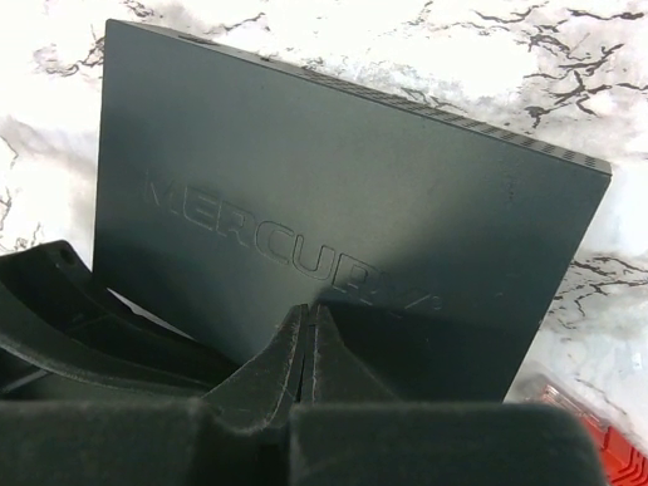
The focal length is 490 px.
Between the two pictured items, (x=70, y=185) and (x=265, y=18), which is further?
(x=70, y=185)

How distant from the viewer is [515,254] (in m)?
0.117

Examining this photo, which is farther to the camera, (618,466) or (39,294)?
(39,294)

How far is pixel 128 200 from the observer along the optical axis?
0.582 feet

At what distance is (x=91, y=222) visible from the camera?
0.757 ft

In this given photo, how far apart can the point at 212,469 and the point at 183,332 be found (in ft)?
0.495

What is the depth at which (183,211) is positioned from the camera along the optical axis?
16.6cm

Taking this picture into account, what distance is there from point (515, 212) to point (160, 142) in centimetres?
11.3

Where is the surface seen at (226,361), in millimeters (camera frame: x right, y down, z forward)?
(-35, 43, 178)

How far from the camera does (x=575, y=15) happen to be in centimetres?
12.3

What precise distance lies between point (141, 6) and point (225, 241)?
0.323ft

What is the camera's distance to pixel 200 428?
0.122 feet

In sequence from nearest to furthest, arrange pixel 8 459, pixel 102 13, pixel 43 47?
pixel 8 459 < pixel 102 13 < pixel 43 47

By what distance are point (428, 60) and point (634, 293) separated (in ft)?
0.284

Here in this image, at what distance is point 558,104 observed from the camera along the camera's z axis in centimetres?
13.0

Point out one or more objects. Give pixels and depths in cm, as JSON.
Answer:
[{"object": "loose red plug", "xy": [623, 467], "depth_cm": 13.6}]

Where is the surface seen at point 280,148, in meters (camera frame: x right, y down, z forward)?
(-0.012, -0.027, 0.142)

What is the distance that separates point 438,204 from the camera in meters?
0.123
